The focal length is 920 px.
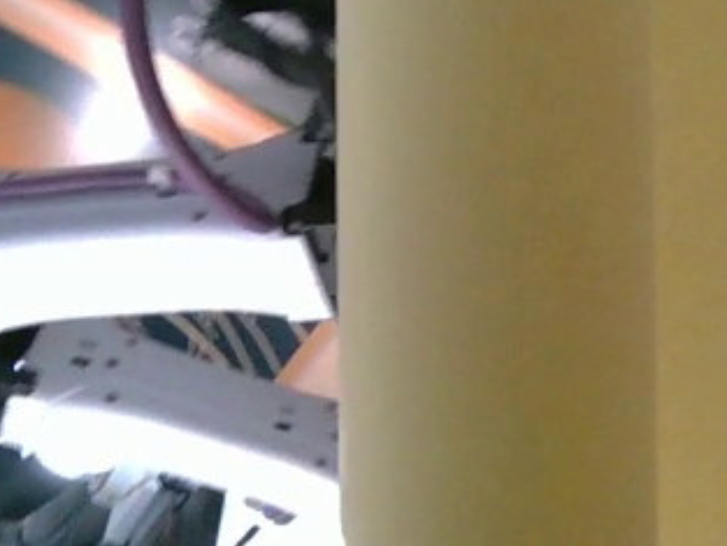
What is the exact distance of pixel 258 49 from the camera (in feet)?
0.952

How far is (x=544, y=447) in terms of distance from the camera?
0.050 m

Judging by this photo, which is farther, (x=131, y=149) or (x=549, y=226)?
(x=131, y=149)

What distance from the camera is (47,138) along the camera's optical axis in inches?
29.89

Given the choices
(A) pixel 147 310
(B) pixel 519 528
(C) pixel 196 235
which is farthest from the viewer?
(A) pixel 147 310

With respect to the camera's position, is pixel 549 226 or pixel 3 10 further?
pixel 3 10

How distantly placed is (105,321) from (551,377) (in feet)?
1.436

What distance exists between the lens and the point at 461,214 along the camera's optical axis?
0.052m

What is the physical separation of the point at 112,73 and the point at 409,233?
71.0cm

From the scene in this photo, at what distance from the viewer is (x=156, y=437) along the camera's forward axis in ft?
1.490

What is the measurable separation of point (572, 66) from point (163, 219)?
315mm

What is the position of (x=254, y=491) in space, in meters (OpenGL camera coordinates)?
(-0.055, -0.111, -0.476)

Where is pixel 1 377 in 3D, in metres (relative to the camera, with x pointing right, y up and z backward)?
(-0.162, -0.047, -0.434)

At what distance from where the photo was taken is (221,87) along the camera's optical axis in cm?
68.2

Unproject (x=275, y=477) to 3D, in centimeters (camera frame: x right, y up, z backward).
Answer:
(-4.3, -10.3, -46.9)

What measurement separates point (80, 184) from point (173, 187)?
0.143 ft

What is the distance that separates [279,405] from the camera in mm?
481

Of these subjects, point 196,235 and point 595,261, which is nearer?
point 595,261

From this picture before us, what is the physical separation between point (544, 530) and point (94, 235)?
331 mm

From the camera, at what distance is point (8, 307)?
39.2cm

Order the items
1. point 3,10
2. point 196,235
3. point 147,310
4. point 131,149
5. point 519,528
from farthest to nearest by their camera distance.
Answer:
point 131,149, point 3,10, point 147,310, point 196,235, point 519,528

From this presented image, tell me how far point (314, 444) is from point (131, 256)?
0.530ft

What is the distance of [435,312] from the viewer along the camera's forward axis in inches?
2.03
